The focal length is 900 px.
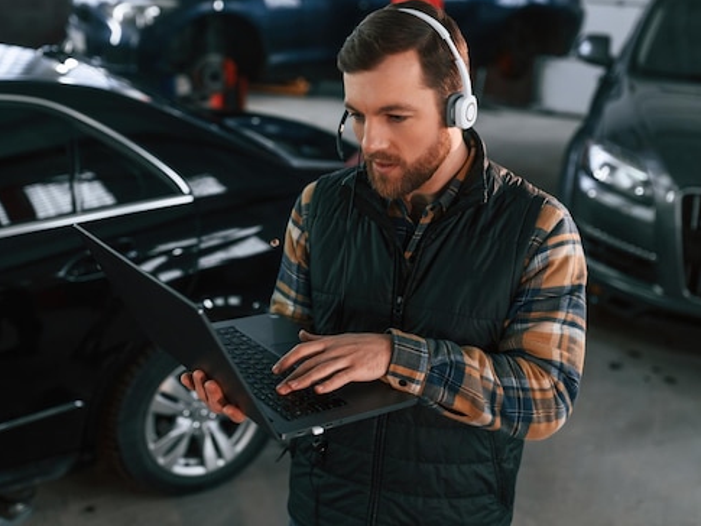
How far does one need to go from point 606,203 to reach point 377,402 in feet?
9.68

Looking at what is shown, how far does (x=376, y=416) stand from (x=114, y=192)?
1.40m

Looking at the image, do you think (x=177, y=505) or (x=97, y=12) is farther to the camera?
(x=97, y=12)

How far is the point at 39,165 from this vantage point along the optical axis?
2.51m

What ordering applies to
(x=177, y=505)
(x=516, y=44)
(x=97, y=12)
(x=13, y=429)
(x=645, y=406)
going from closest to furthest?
(x=13, y=429), (x=177, y=505), (x=645, y=406), (x=97, y=12), (x=516, y=44)

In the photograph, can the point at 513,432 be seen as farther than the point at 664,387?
No

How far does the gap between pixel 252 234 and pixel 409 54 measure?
1.55 metres

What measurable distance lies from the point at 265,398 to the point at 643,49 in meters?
4.19

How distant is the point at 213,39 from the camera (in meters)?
7.13

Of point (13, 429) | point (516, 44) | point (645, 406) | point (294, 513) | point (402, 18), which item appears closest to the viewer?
point (402, 18)

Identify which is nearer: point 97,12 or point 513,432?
point 513,432

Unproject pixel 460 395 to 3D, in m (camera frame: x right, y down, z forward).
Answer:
(0.16, 0.20, 1.35)

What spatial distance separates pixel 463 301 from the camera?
1437mm

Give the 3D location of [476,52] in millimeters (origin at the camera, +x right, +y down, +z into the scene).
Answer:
(1163, -1948, 8406)

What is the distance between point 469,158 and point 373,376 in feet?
1.39

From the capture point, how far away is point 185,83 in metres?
7.14

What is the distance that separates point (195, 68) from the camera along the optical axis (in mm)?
7118

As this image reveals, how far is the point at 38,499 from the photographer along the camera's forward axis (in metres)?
2.94

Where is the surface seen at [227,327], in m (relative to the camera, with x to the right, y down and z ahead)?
(-0.22, 0.12, 1.64)

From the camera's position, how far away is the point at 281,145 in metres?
3.22

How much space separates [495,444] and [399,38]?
2.23 feet

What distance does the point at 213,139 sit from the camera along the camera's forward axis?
2865mm

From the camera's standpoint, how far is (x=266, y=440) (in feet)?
10.4
